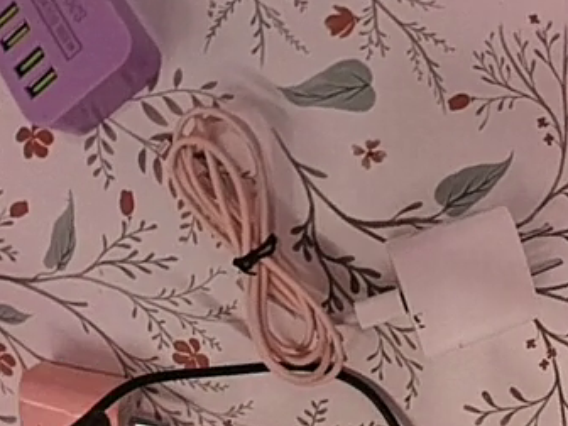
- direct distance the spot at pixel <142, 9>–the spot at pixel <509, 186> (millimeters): 155
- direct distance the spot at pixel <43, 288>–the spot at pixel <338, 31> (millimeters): 154
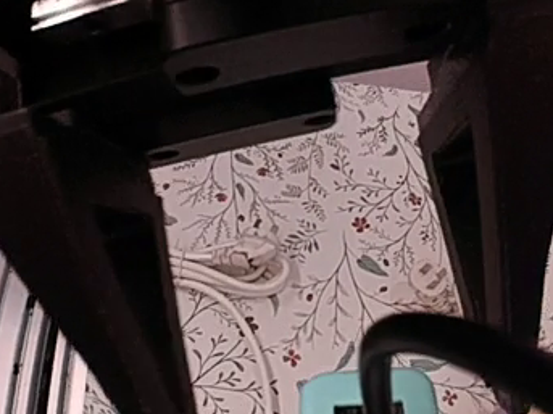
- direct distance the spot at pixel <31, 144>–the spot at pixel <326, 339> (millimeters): 408
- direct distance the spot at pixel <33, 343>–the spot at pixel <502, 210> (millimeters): 433
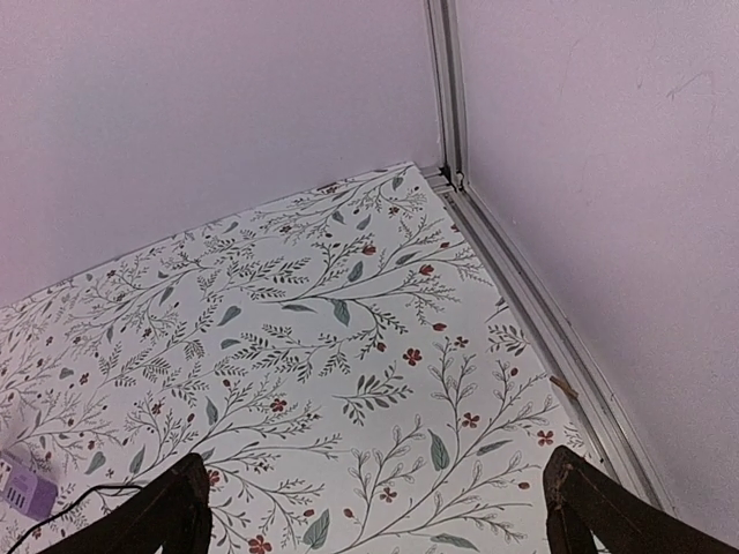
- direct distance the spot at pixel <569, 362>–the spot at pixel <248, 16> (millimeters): 500
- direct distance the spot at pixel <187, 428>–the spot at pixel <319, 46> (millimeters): 448
